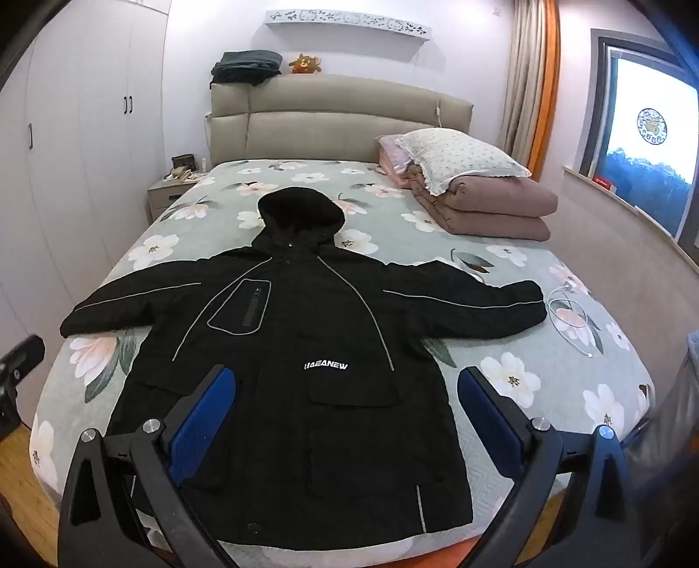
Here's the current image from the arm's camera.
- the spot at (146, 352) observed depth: 37.8 centimetres.
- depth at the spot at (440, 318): 53.5 centimetres.
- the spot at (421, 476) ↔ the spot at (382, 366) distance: 19.6 centimetres.
